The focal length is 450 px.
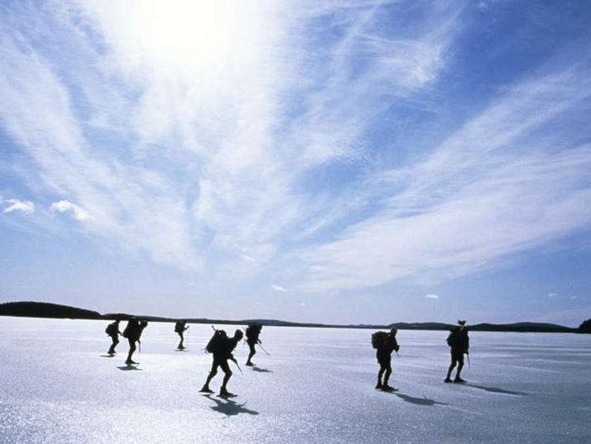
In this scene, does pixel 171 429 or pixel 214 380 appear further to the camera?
pixel 214 380

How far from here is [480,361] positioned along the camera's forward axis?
81.6 ft

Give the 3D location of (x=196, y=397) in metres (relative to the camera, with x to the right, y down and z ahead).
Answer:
(-2.47, 4.38, 11.24)

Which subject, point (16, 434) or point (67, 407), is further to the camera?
point (67, 407)

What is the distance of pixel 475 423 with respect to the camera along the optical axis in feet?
29.6

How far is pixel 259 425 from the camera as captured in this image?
8.43 metres

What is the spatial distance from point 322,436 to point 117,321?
639 inches

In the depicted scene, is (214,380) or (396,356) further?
(396,356)

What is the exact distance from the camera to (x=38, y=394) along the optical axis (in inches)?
426

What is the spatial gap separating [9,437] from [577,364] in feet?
87.3

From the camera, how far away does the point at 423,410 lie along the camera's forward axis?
10246 mm

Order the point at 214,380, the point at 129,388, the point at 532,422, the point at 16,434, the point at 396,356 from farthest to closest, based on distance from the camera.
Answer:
1. the point at 396,356
2. the point at 214,380
3. the point at 129,388
4. the point at 532,422
5. the point at 16,434

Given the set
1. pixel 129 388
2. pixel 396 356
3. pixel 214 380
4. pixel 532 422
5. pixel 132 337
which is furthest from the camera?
pixel 396 356

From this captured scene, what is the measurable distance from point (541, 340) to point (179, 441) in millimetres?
79924

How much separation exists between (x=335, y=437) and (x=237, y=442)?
1732 millimetres

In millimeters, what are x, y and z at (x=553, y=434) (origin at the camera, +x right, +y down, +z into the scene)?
(4783, 3945, 8303)

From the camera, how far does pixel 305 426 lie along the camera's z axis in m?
8.55

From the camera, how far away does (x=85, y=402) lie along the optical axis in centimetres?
1009

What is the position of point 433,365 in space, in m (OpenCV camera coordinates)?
(6.75, 6.99, 21.86)

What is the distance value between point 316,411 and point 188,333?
56832 millimetres

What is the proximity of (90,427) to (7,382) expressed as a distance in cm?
610

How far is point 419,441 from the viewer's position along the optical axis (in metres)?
7.57

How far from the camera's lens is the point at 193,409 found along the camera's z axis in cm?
966
